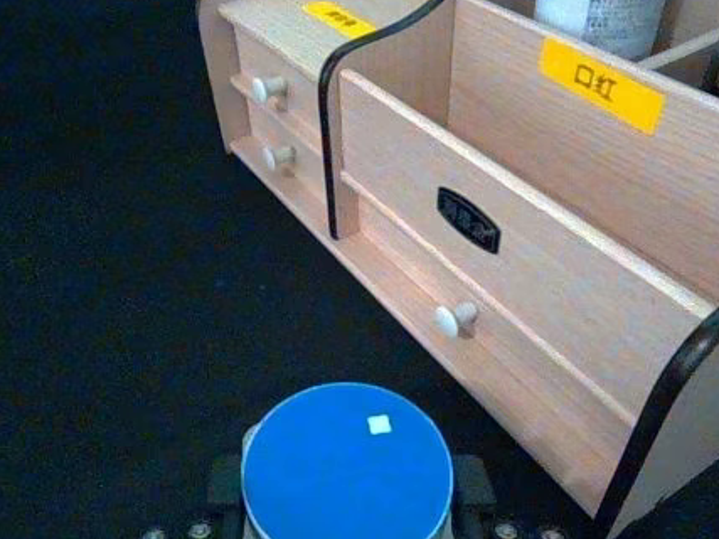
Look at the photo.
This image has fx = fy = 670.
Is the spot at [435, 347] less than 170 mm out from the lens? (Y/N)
N
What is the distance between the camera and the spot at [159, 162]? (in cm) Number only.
37.6
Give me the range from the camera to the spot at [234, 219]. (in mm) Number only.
337
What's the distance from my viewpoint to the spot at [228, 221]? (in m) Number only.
0.336
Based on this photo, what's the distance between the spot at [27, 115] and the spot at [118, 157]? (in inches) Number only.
3.7
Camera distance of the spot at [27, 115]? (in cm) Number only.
42.1
